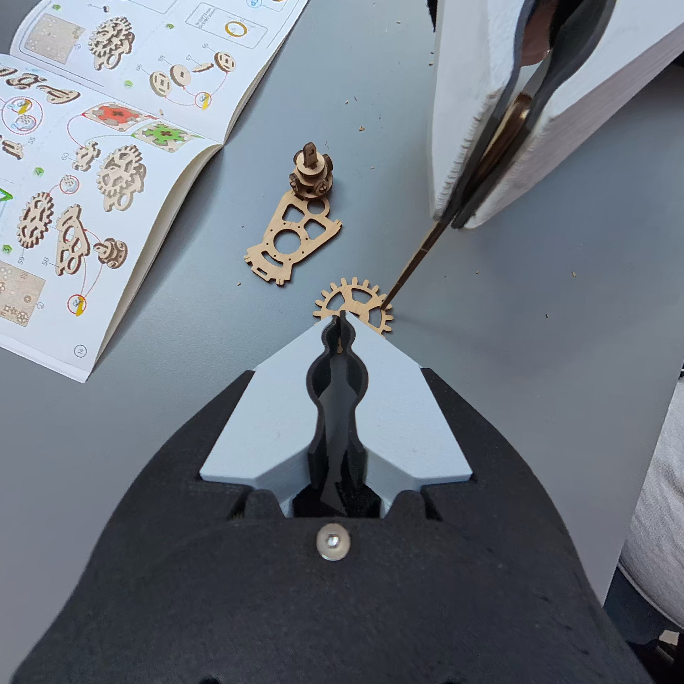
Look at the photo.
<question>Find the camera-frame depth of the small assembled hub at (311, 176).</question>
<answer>Approximately 15.3 cm.</answer>
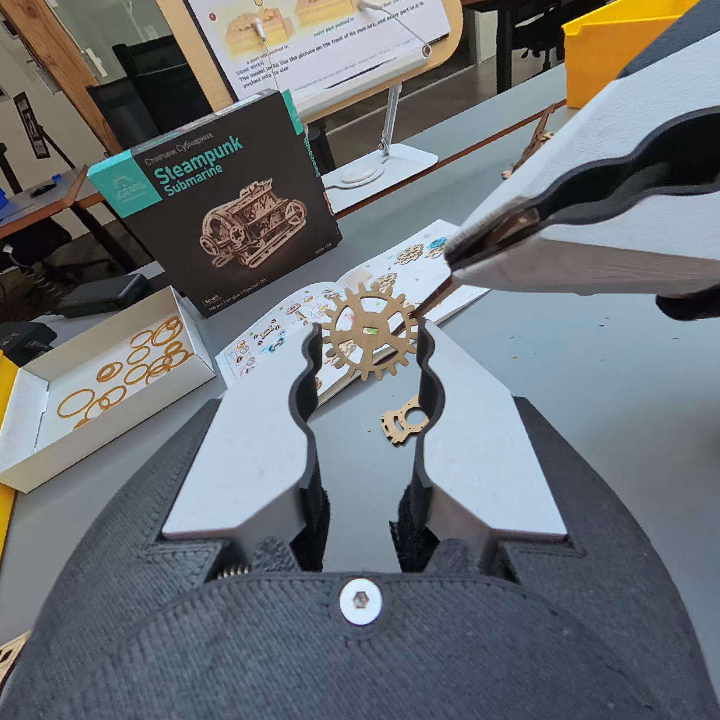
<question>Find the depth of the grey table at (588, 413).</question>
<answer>Approximately 21.7 cm.</answer>
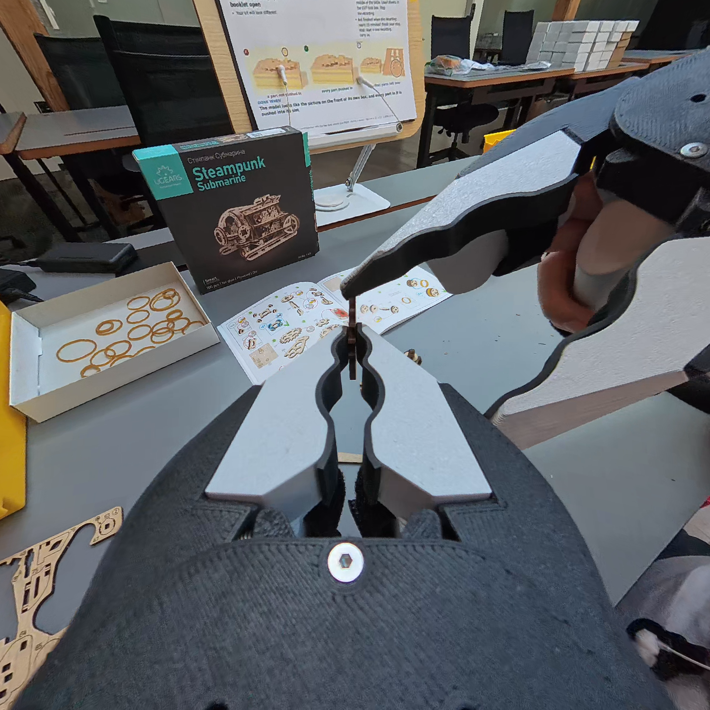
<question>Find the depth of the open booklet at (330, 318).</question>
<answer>Approximately 37.0 cm.</answer>
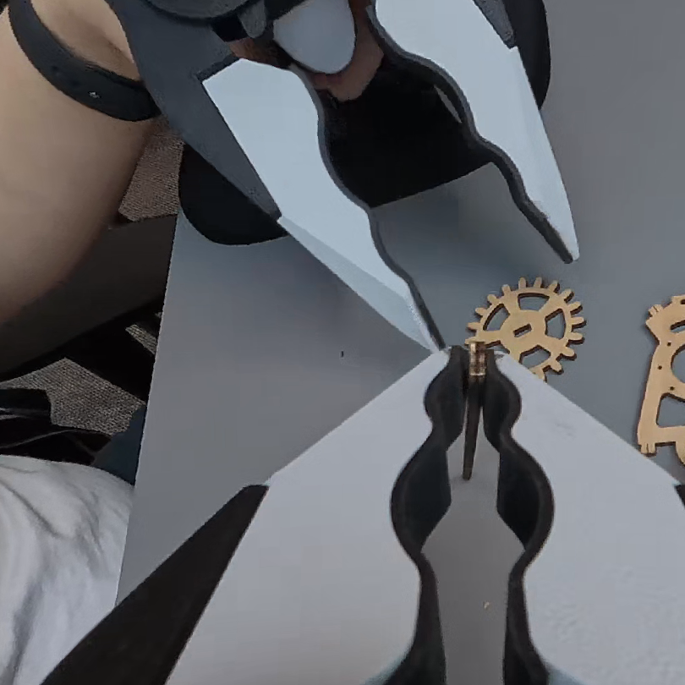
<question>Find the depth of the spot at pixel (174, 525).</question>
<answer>Approximately 28.1 cm.</answer>
